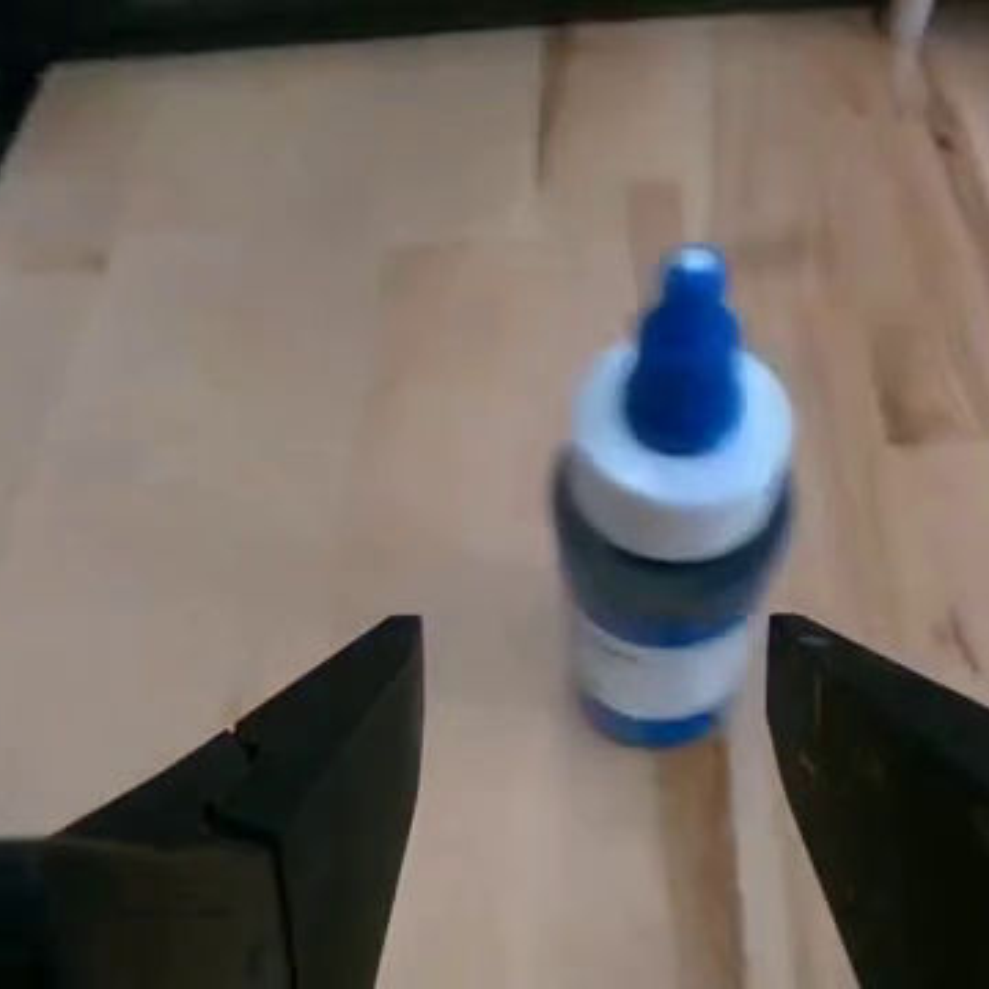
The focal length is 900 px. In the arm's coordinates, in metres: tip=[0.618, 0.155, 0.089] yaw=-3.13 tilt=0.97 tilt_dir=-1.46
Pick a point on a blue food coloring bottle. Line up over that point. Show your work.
Blue food coloring bottle: at (674, 515)
Spot straight below the gripper: (630, 820)
Error right in the picture ≈ 0.009 m
Error up in the picture ≈ 0.012 m
Picture right, in the arm's axes = (cos(yaw), sin(yaw)) = (cos(-3.13), sin(-3.13)) = (-1.000, -0.012)
Picture up, in the arm's axes = (-sin(yaw), cos(yaw)) = (0.012, -1.000)
Move = error right * picture right + error up * picture up = 0.009 * (-1.000, -0.012) + 0.012 * (0.012, -1.000) = (-0.009, -0.012) m
New position = tip + move = (0.618, 0.155) + (-0.009, -0.012) = (0.609, 0.143) m
Length of the move = sqrt((-0.009)^2 + (-0.012)^2) = 0.015 m
Lined up already (within 0.02 m)? 0.015 < 0.02, so yes
